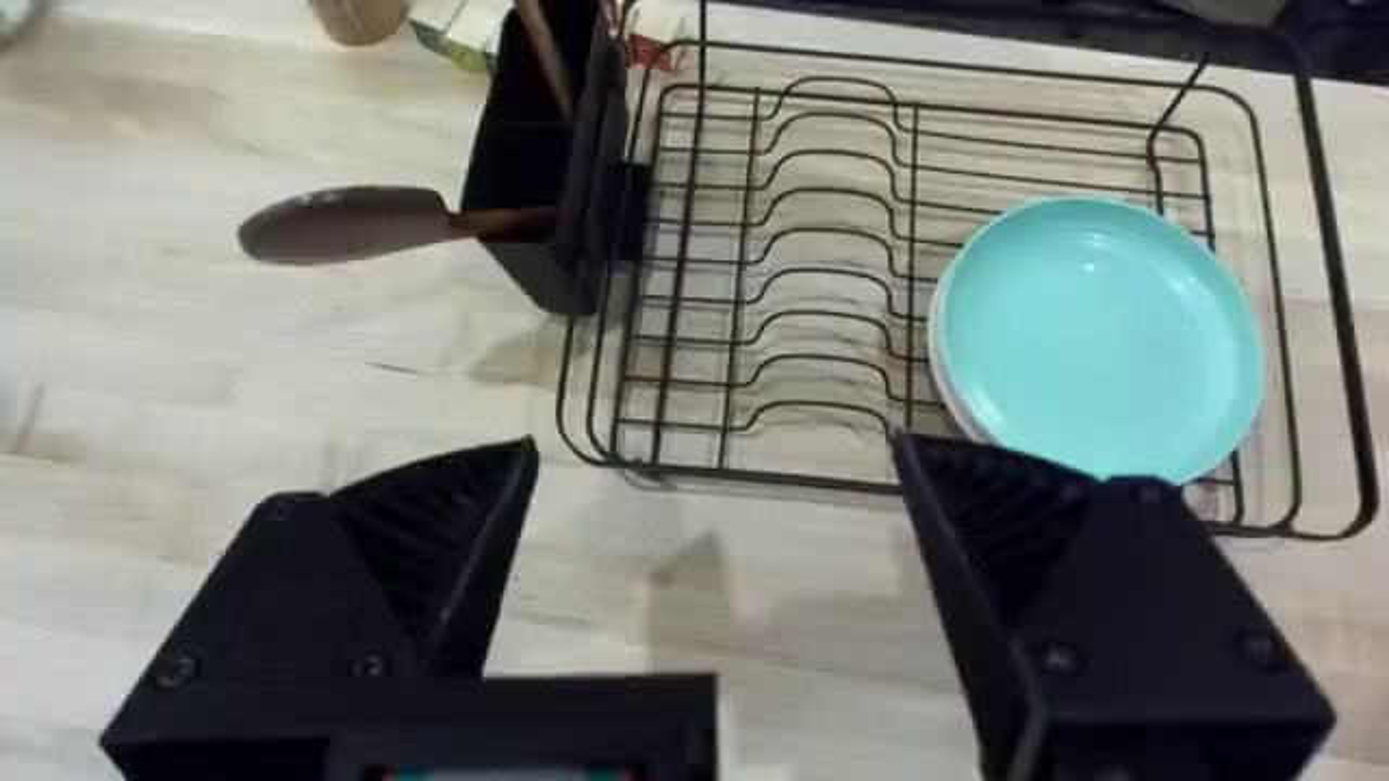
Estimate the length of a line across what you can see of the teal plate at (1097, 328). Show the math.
Real size ≈ 18.0 cm
Edge pixels: (941, 284), (1261, 388)
Size in the image = √((1261 − 941)² + (388 − 284)²) = 336 px
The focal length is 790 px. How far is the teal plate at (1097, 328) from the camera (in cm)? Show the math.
Distance from the camera = focal length × real size / size in the image = 790 × 18.0 / 336 = 42.3 cm
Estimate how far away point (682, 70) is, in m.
0.571
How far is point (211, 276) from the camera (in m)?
0.523
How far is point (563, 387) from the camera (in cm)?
48.9
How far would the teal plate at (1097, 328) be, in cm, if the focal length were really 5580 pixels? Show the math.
Distance from the camera = focal length × real size / size in the image = 5580 × 18.0 / 336 = 298.9 cm
